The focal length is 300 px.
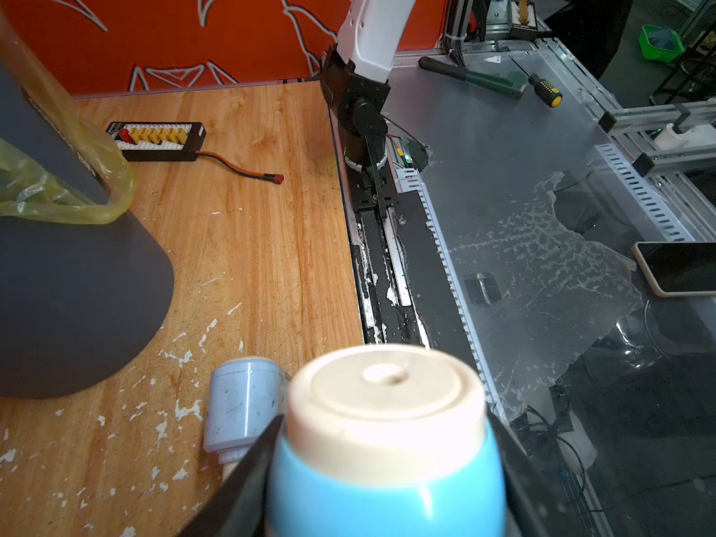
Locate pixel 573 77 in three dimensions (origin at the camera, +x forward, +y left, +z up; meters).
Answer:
(0.600, -0.468, 0.388)

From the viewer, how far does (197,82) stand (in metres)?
0.640

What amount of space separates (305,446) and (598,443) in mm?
367

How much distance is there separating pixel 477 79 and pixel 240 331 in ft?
2.009

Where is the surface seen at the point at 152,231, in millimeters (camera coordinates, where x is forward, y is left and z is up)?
(437, 277, 49)

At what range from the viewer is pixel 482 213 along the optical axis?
43.3 centimetres

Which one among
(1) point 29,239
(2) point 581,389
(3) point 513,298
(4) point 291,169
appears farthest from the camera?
(4) point 291,169

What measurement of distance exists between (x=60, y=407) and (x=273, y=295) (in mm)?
223

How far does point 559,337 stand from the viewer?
0.342 m

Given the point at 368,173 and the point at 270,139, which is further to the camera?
the point at 270,139

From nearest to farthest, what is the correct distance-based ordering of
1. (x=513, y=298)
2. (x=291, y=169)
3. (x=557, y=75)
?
(x=513, y=298) < (x=291, y=169) < (x=557, y=75)

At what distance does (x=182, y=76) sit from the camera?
24.67 inches

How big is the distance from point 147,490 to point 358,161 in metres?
0.423

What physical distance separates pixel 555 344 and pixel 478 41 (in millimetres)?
672

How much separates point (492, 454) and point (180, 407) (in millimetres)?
349

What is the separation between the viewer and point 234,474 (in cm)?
6.8

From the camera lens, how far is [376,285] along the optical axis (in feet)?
1.272

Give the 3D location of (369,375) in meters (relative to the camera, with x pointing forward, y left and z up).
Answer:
(0.078, -0.003, -0.026)

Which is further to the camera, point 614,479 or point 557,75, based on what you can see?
point 557,75

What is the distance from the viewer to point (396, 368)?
0.262 ft

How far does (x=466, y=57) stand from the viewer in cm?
63.6

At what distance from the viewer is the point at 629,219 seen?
42.0 cm
